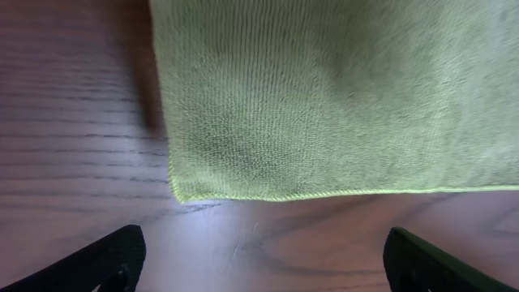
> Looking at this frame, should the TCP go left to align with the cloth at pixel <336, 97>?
Nope
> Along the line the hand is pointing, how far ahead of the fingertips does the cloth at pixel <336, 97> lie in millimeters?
65
